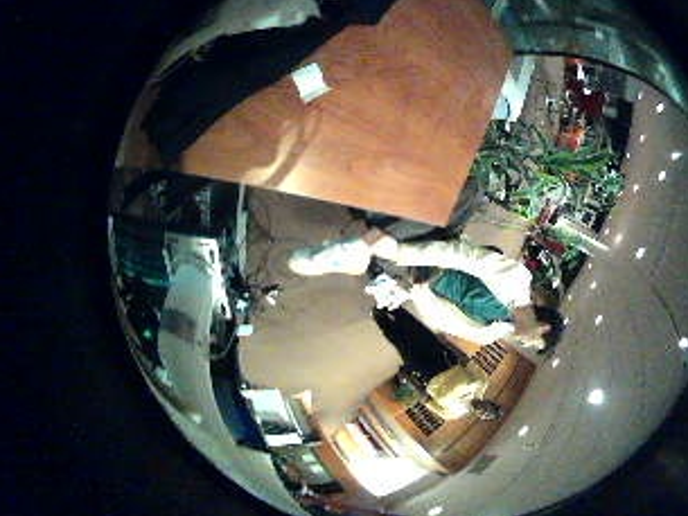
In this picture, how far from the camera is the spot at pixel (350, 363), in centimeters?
225.9 centimeters
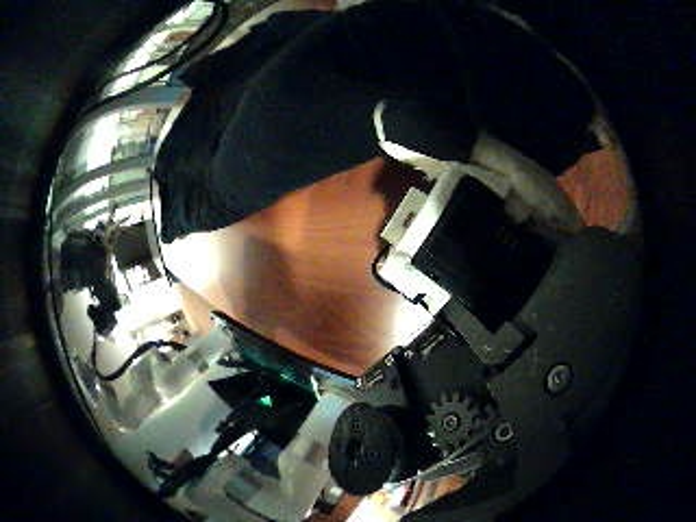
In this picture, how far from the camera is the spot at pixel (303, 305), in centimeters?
16.8 centimeters
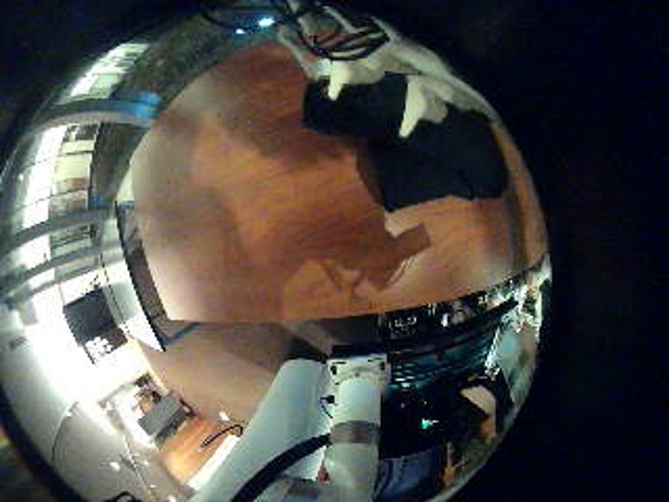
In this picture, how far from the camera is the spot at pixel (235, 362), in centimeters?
165.9 centimeters
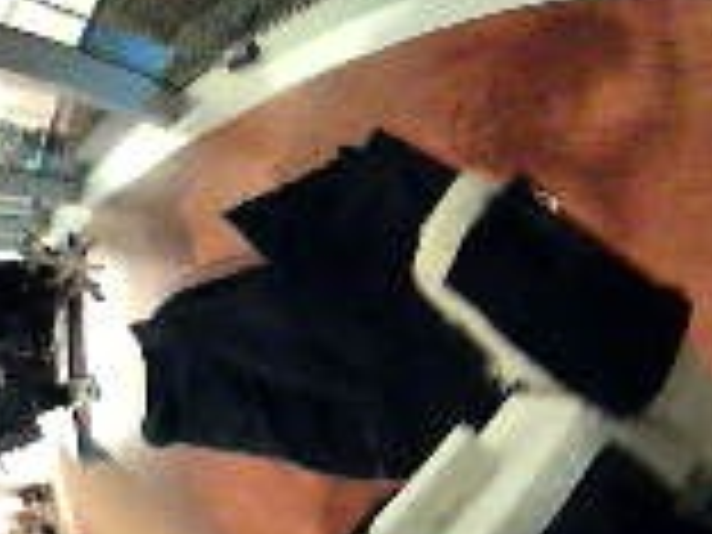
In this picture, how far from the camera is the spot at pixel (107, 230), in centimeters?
69.3 centimeters
